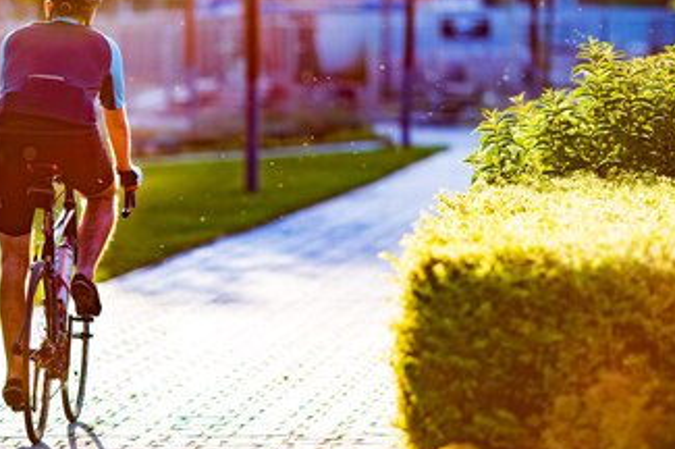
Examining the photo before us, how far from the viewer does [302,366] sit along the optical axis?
1306 cm

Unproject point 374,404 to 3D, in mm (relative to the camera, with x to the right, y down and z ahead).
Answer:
(176, 844, 11504)

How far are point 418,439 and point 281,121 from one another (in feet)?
150

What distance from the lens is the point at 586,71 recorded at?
40.6ft

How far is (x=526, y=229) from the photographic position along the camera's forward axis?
7922 mm

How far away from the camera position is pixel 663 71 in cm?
1239

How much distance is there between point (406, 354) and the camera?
24.7 feet

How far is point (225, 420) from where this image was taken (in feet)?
36.0

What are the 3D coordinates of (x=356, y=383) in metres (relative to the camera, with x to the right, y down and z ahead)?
(0.09, 0.80, 12.32)

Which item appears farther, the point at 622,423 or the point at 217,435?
the point at 217,435

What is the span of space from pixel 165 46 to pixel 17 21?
6327 mm

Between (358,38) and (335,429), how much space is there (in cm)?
6955

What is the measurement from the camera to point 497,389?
24.4 ft

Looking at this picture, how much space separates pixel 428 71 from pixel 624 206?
200ft

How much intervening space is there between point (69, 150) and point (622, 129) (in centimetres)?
313

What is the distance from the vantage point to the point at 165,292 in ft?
57.1

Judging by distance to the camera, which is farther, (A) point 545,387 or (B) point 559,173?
(B) point 559,173

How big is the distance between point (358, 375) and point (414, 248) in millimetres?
5235

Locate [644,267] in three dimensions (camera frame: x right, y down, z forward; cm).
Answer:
(90, 13, 725)

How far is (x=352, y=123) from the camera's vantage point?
54461mm

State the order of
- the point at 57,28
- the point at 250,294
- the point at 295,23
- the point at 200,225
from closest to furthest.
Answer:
the point at 57,28
the point at 250,294
the point at 200,225
the point at 295,23

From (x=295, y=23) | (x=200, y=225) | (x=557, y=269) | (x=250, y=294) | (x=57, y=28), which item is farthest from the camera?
(x=295, y=23)

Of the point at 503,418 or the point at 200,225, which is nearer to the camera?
the point at 503,418
